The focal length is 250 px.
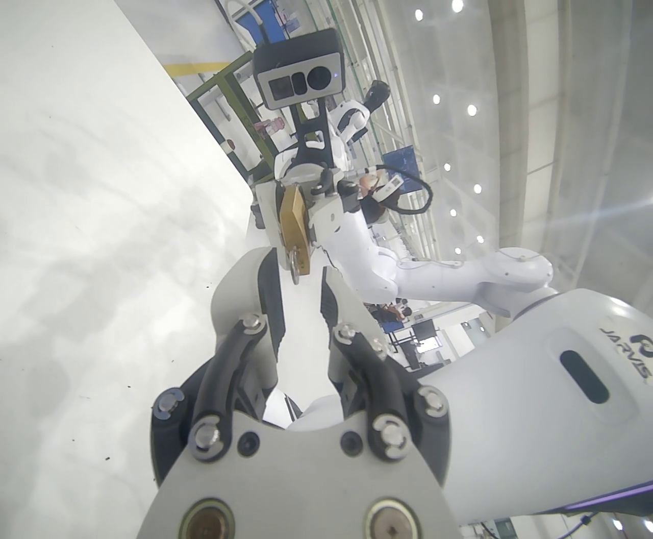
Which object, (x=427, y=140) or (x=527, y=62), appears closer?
(x=527, y=62)

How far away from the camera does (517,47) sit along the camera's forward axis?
283.9 centimetres

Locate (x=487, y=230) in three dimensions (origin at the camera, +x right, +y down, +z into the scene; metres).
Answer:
(3.567, -0.822, 4.747)

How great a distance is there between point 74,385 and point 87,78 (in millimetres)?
354

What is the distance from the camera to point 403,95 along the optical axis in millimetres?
4261

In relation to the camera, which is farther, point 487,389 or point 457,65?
point 457,65

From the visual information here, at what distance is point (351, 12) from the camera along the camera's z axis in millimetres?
3723

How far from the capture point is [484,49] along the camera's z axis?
10.492 ft

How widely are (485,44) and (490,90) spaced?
618mm

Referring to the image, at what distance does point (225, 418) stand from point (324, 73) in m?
0.218

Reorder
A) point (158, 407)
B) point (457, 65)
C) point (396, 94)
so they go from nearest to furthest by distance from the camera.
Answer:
point (158, 407)
point (457, 65)
point (396, 94)

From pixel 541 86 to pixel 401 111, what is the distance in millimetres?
2164

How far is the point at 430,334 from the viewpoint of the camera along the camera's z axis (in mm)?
4808

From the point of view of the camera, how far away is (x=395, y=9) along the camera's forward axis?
3.524 m

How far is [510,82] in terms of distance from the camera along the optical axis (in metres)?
3.190

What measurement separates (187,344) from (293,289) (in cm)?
211.1

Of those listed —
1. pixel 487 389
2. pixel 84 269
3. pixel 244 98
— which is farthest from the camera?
pixel 244 98

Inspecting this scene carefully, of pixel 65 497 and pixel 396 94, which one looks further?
pixel 396 94

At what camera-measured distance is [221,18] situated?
3817mm

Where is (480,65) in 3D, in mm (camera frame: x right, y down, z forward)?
(2555, -3065, 3348)

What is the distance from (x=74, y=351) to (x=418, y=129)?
5.730 meters

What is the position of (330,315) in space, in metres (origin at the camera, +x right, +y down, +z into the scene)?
(0.010, 0.019, 0.108)

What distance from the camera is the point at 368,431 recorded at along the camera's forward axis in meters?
0.059
